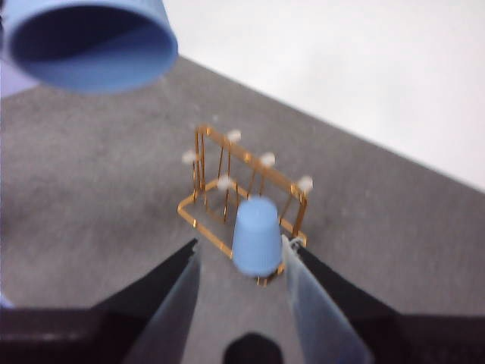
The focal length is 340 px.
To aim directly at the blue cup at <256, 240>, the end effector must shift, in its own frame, down.
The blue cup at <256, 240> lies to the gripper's right.
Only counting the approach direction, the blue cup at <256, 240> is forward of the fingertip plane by 29 centimetres.
